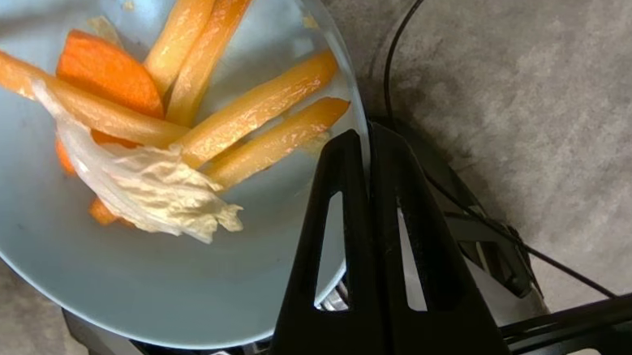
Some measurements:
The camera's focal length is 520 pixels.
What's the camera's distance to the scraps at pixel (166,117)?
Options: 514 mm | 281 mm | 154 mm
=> 154 mm
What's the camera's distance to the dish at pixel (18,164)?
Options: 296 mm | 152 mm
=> 152 mm
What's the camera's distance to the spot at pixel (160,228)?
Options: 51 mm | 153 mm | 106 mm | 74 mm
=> 153 mm
